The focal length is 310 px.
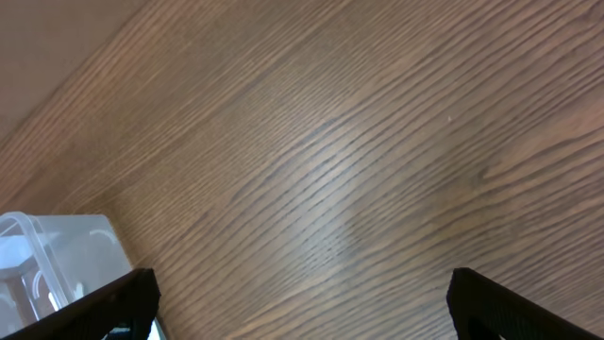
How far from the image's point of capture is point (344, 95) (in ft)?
0.985

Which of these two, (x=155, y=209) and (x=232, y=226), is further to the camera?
(x=155, y=209)

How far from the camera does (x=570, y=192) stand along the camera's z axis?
24.9 centimetres

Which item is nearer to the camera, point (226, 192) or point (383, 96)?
point (383, 96)

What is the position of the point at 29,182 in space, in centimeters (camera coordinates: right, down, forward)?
(-36.2, 1.8, 40.7)

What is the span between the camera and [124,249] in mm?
362

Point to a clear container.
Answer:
(52, 250)

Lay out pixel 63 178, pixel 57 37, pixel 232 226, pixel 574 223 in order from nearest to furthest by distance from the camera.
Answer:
pixel 574 223
pixel 232 226
pixel 57 37
pixel 63 178

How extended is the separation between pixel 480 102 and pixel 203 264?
319 millimetres

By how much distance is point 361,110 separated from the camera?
0.295 metres

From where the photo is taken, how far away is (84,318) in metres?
0.065

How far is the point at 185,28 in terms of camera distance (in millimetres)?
351

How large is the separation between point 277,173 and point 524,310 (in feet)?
0.859

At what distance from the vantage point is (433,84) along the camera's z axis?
10.99 inches

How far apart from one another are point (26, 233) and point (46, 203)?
5.84 inches

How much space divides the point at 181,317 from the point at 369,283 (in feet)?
0.696

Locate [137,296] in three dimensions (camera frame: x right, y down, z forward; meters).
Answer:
(-0.045, 0.035, 0.084)

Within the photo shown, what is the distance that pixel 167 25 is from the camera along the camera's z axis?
35.8cm
